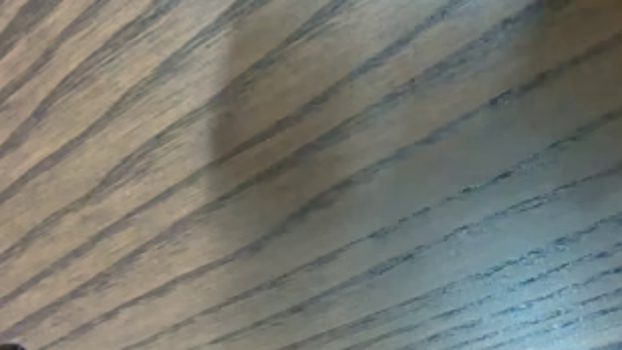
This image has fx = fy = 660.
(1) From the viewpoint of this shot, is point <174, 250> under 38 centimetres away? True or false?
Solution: True.
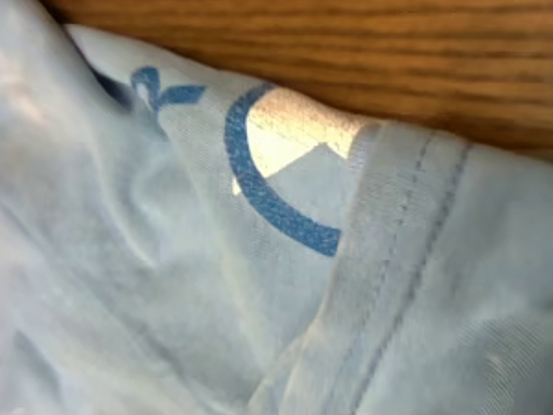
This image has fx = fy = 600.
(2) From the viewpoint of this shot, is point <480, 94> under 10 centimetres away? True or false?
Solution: False.
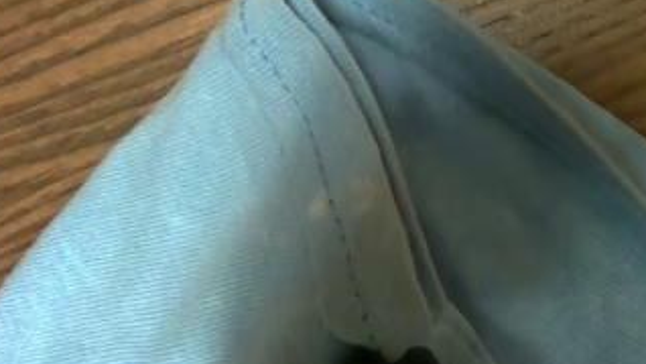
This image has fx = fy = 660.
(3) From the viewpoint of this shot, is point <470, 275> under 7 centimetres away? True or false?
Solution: False.
